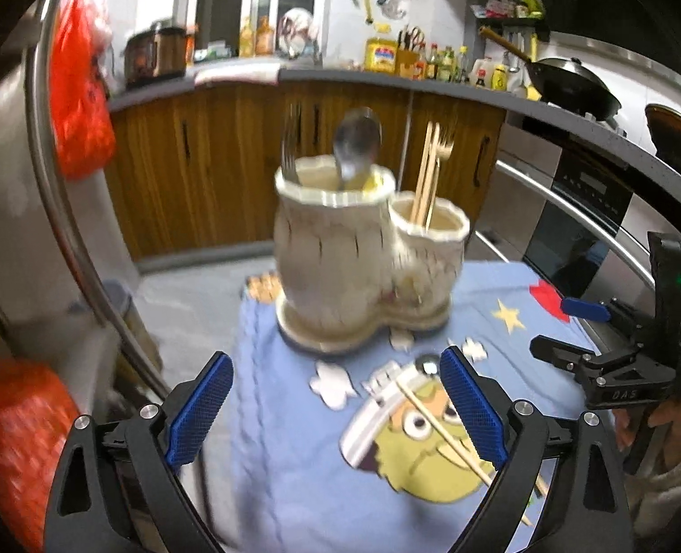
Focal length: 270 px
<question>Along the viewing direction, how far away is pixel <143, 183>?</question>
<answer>roughly 31.0 in</answer>
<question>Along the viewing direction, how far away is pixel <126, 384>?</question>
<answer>roughly 18.8 in</answer>
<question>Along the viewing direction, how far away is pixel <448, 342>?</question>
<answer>roughly 10.6 in</answer>
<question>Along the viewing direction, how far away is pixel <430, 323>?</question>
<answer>roughly 10.3 in</answer>
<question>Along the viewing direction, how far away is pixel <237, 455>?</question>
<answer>roughly 6.5 in</answer>
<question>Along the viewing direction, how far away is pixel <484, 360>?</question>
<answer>roughly 9.9 in</answer>
